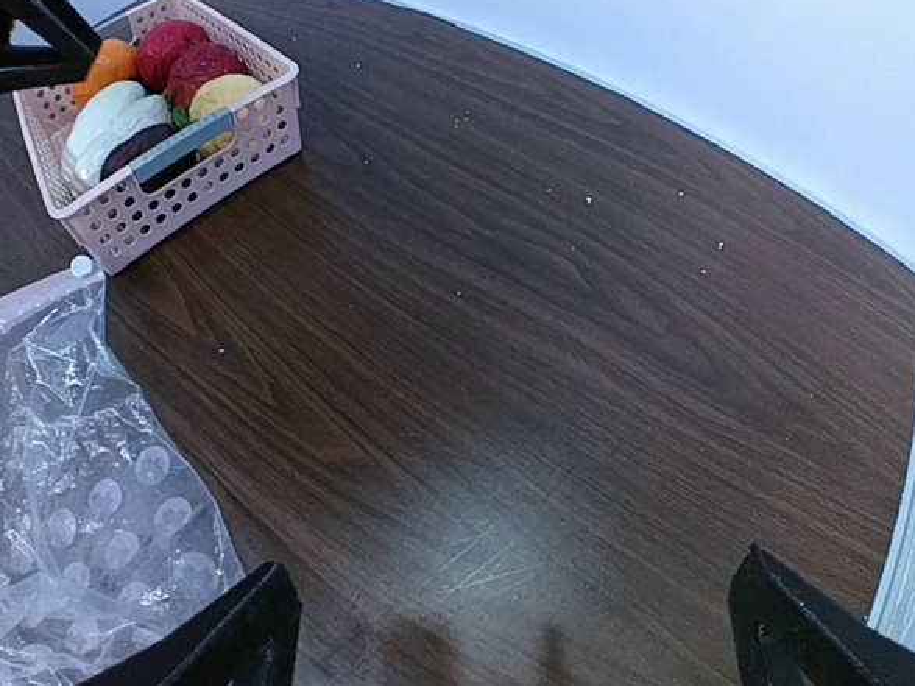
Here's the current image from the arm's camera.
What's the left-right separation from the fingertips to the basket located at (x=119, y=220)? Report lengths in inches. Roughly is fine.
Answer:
left by 11 in
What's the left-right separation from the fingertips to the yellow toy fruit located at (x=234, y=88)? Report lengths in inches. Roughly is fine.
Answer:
left by 8 in
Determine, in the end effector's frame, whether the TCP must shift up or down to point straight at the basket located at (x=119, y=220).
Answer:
up
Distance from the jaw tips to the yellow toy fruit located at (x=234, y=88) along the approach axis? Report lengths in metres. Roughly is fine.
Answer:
0.32 m
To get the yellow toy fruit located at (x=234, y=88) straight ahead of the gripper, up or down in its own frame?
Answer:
up
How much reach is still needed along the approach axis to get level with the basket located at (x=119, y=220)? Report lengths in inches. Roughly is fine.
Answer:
9 in
